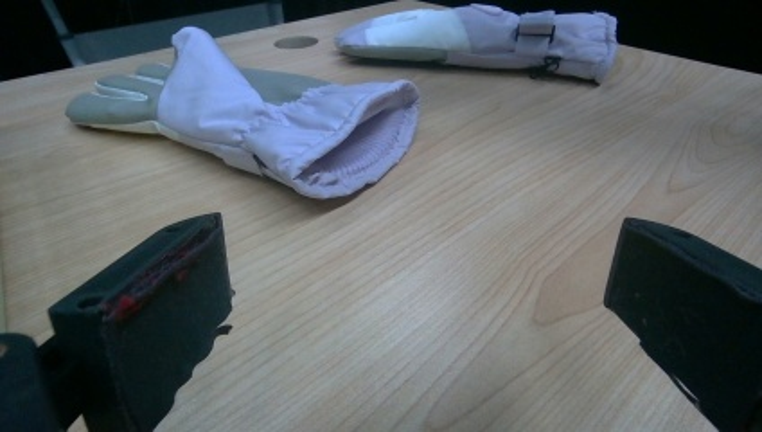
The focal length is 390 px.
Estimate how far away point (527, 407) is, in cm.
12.4
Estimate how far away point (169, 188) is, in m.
0.223
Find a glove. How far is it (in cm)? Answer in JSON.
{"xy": [477, 36], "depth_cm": 33.4}
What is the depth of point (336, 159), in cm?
21.3
